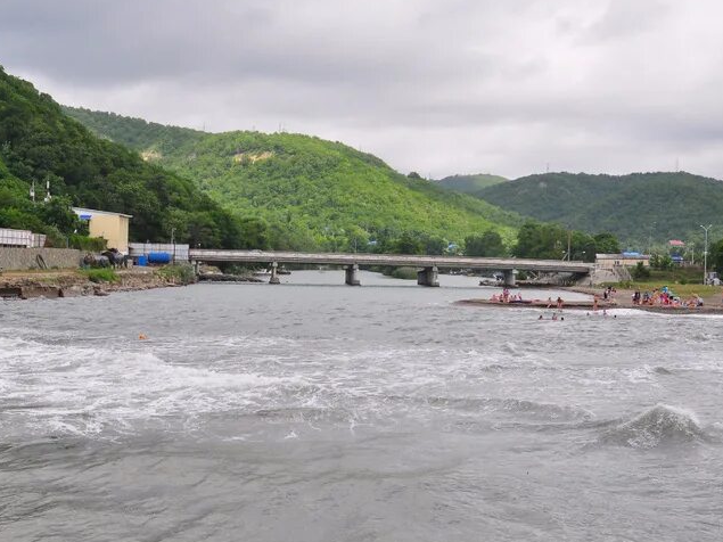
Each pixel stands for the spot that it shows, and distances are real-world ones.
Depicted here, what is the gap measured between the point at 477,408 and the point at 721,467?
224 inches

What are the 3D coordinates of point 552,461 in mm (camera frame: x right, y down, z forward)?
(3286, 3285, 12428)

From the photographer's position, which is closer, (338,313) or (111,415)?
(111,415)

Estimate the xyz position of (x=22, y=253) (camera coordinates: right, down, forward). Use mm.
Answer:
(-33580, -1728, 70235)

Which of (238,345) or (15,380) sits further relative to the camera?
(238,345)

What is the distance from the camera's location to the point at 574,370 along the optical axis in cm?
2419

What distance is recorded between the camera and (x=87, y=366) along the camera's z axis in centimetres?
2152

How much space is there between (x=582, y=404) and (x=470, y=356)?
9.54 metres

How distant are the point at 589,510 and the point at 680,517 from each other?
1.19 meters

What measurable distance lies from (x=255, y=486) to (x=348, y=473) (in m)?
1.62

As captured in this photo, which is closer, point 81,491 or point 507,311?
point 81,491

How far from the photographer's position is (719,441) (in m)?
14.3

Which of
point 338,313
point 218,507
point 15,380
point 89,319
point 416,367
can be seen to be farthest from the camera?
point 338,313

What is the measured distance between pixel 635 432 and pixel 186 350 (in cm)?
1705

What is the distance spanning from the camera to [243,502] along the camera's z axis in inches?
383

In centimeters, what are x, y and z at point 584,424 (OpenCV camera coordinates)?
(475, 327, 1542)

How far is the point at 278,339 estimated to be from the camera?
1243 inches

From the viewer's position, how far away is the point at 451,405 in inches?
674

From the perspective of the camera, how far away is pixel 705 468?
40.5 feet

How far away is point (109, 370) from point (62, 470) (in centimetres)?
1040

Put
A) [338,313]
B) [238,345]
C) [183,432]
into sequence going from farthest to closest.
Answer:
[338,313], [238,345], [183,432]

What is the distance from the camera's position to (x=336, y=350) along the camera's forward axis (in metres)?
28.2

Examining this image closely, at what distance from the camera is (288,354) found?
26.2 metres
